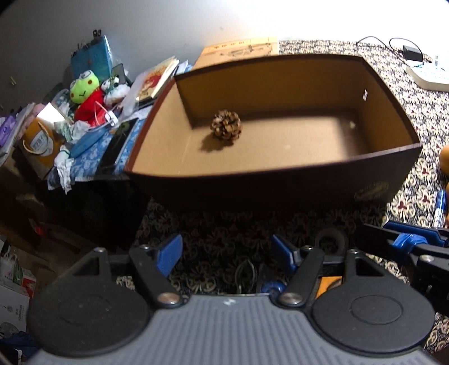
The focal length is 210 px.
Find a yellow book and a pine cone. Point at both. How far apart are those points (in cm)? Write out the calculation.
Yellow book: pixel (238, 50), depth: about 51.7 cm
Pine cone: pixel (226, 127), depth: about 31.3 cm
Offset across the image: about 30.4 cm
Depth offset = 51.7 - 31.3 = 20.4 cm
Straight-line distance = sqrt(offset across the image^2 + depth offset^2) = sqrt(30.4^2 + 20.4^2) = 36.6 cm
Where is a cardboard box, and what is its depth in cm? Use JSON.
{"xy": [280, 179], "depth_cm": 17.1}
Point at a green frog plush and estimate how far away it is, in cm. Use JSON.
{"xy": [84, 95], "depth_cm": 56.6}
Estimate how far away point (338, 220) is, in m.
0.225
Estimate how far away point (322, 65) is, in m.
0.262
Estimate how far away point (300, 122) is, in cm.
32.0
